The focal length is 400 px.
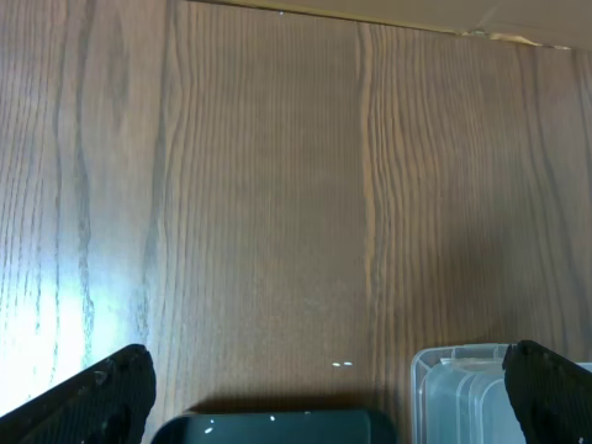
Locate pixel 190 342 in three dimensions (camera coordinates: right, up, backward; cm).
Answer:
(-8.8, -10.2, -34.5)

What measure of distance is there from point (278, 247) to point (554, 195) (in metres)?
0.312

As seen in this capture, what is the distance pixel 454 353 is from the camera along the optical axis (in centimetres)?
37.0

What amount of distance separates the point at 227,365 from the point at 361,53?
336 millimetres

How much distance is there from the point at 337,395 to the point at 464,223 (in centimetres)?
21.0

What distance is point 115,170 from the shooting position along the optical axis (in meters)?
0.363

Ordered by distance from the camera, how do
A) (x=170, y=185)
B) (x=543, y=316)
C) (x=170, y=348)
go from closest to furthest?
(x=170, y=348) → (x=170, y=185) → (x=543, y=316)

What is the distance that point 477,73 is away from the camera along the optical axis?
437 millimetres

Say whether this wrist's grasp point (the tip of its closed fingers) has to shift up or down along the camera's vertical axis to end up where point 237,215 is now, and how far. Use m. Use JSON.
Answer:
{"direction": "up", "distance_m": 0.040}

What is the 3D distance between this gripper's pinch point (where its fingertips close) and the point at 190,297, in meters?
0.276

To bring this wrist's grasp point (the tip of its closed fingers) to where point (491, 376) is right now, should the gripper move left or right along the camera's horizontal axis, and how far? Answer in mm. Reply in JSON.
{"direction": "right", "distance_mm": 143}

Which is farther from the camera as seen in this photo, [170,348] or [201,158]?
[201,158]

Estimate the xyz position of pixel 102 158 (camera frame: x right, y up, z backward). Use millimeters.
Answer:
(-168, 56, -363)

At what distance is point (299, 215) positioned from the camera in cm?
37.8

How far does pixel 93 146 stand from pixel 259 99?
6.10 inches

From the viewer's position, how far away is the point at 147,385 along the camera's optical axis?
0.096m

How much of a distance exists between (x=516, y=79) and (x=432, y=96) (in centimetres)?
11.3

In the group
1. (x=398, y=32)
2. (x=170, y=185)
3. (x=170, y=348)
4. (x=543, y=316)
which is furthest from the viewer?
(x=398, y=32)

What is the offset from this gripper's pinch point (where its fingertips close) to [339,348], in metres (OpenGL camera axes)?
(0.033, -0.081, -0.266)

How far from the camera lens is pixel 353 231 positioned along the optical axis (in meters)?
0.383

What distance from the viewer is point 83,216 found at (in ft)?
1.155

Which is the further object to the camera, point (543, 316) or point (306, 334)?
point (543, 316)

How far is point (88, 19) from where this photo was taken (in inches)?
15.18

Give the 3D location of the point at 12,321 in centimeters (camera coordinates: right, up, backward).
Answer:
(-22.2, -7.8, -33.0)

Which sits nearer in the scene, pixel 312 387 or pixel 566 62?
pixel 312 387

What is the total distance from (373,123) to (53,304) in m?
0.329

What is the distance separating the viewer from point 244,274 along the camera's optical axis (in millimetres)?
362
